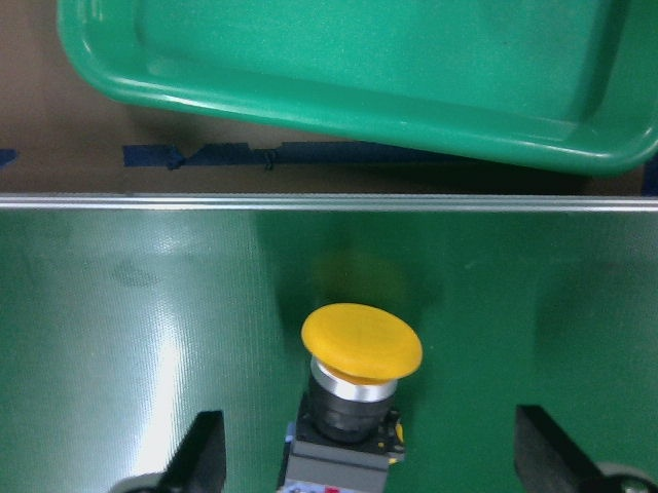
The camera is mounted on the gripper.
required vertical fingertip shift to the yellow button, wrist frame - Up by 27 millimetres
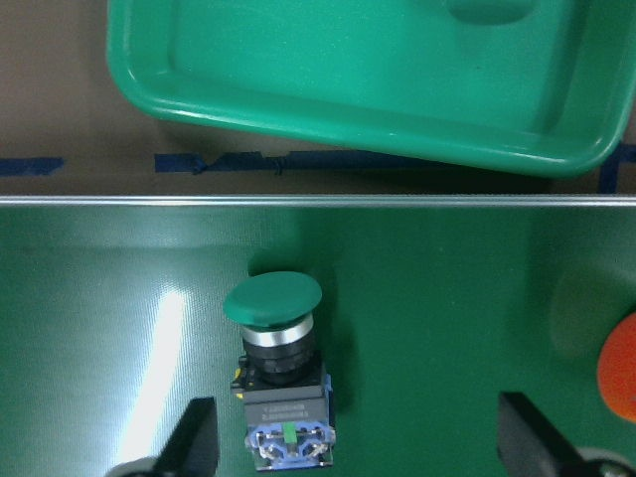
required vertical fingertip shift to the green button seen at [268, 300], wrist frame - Up by 31 millimetres
